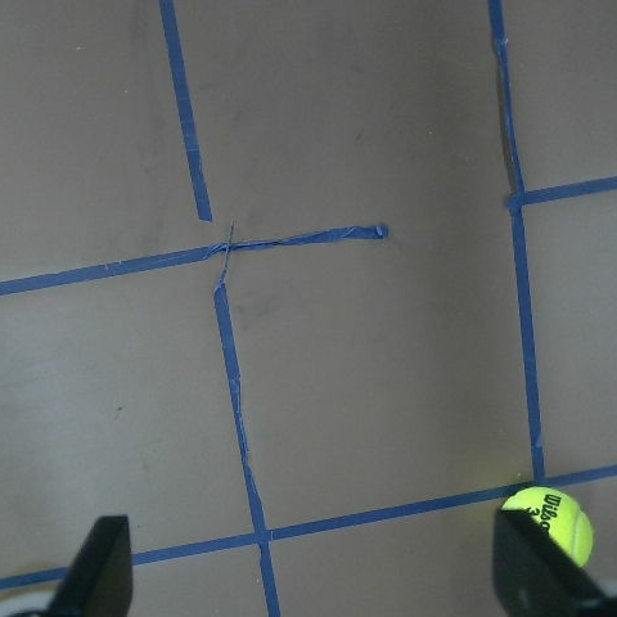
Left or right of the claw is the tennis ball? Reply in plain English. Right for the tennis ball.
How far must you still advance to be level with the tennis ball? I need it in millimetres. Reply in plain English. Roughly 282 millimetres ahead of the tips.
